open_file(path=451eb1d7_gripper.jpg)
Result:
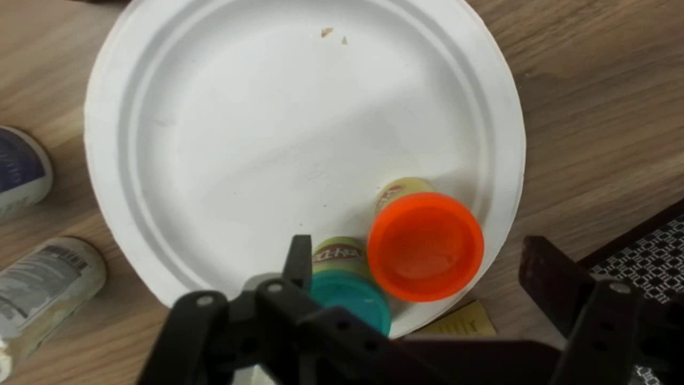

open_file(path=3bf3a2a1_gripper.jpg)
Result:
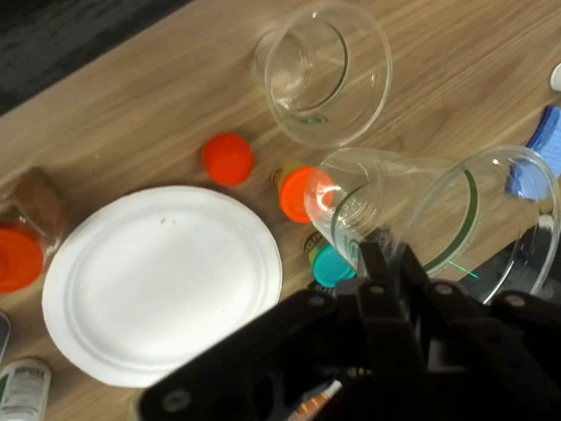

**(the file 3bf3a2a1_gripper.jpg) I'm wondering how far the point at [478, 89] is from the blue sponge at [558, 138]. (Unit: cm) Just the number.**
13.3

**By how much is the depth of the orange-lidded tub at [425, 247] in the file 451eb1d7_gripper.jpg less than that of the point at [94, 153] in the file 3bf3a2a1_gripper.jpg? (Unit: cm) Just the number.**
19.5

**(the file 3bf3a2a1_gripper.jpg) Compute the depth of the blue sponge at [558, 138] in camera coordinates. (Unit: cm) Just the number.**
50.2

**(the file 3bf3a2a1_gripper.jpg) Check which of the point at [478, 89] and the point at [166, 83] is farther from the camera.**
point at [478, 89]

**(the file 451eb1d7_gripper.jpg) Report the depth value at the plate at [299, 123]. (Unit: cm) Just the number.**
20.6

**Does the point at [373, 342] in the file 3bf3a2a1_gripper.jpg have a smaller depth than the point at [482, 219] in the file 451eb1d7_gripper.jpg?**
Yep

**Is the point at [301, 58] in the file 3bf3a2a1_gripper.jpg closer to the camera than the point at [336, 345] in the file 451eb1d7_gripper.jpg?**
Nope

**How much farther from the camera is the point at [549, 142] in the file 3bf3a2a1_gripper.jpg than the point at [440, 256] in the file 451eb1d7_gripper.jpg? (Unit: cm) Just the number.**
32.7

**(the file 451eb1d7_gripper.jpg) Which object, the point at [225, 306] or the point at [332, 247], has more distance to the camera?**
point at [332, 247]

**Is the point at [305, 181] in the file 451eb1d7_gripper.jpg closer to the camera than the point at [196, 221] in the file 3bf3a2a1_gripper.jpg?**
Yep

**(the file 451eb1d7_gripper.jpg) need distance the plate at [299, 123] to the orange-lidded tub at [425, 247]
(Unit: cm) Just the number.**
9.1

